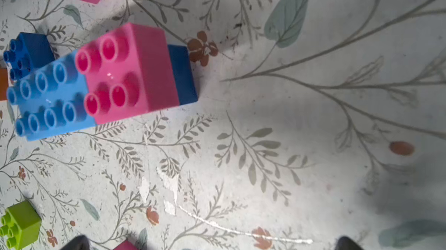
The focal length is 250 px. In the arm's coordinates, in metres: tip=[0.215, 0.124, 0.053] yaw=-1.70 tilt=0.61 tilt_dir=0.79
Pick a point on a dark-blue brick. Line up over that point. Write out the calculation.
Dark-blue brick: at (183, 75)
Going straight down, the gripper lands at: (257, 198)
Gap right in the image ~ -0.041 m
Gap up in the image ~ 0.062 m
Image right, in the arm's axes = (cos(yaw), sin(yaw)) = (cos(-1.70), sin(-1.70)) = (-0.129, -0.992)
Image up, in the arm's axes = (-sin(yaw), cos(yaw)) = (0.992, -0.129)
Move = gap right * image right + gap up * image up = -0.041 * (-0.129, -0.992) + 0.062 * (0.992, -0.129) = (0.067, 0.033) m
Goal = tip + move = (0.215, 0.124) + (0.067, 0.033) = (0.282, 0.157) m
Length of the move = sqrt(0.067**2 + 0.033**2) = 0.075 m
Lined up before the move (within 0.02 m)? 0.075 >= 0.02, so no
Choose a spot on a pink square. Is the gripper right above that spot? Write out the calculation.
Pink square: at (128, 71)
Going straight down, the gripper lands at: (257, 198)
Gap right in the image ~ -0.031 m
Gap up in the image ~ 0.063 m
Image right, in the arm's axes = (cos(yaw), sin(yaw)) = (cos(-1.70), sin(-1.70)) = (-0.129, -0.992)
Image up, in the arm's axes = (-sin(yaw), cos(yaw)) = (0.992, -0.129)
Move = gap right * image right + gap up * image up = -0.031 * (-0.129, -0.992) + 0.063 * (0.992, -0.129) = (0.066, 0.023) m
Goal = tip + move = (0.215, 0.124) + (0.066, 0.023) = (0.281, 0.147) m
Length of the move = sqrt(0.066**2 + 0.023**2) = 0.070 m
Lined up (within 0.02 m)? 0.070 >= 0.02, so no
